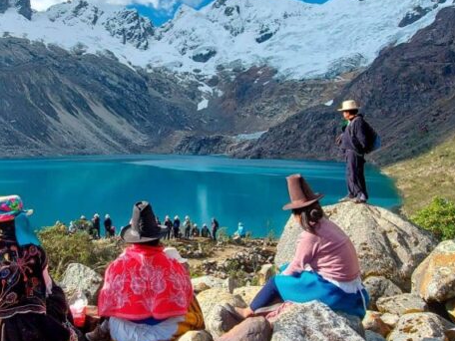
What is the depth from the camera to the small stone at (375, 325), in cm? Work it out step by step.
Edges: (364, 318), (393, 328)
Physical span across the line of sight ≈ 33.1 cm
Span in the image = √((393 - 364)² + (328 - 318)²) = 31 px
Focal length ≈ 470 px
Distance from the camera = focal length × physical span / span in the image = 470 × 33.1 / 31 = 501.8 cm
